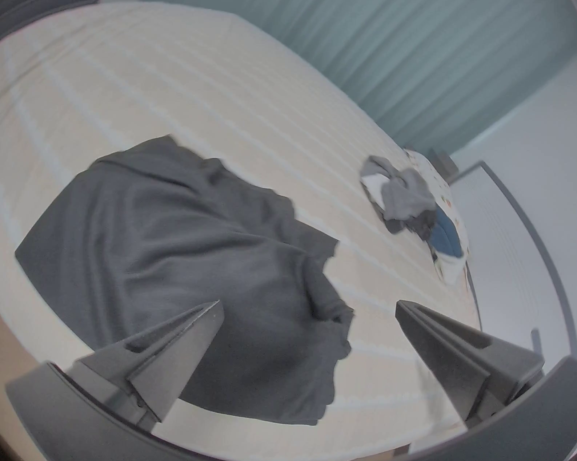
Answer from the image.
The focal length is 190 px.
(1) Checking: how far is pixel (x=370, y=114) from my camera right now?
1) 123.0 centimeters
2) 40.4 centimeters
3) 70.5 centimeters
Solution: 1)
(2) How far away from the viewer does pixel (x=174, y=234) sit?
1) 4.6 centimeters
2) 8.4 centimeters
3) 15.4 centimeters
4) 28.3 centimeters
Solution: 3)
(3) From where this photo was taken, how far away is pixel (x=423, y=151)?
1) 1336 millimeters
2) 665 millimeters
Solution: 1)
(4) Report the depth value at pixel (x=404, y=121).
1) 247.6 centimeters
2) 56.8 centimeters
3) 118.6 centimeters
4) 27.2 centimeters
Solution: 3)
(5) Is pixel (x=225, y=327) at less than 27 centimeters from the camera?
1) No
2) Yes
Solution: 2)
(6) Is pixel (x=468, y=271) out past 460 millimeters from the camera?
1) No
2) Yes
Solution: 2)
